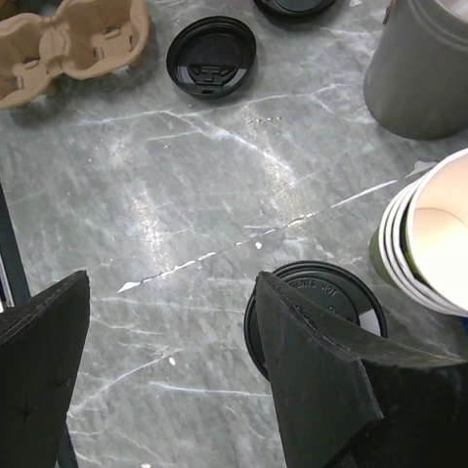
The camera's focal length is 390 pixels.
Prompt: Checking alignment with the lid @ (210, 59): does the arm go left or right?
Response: right

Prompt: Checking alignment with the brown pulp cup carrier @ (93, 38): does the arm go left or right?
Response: left

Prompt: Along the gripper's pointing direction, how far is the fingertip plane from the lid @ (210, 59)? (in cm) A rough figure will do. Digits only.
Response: 31

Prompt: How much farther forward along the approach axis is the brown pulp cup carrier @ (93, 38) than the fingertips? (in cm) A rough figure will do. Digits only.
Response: 37

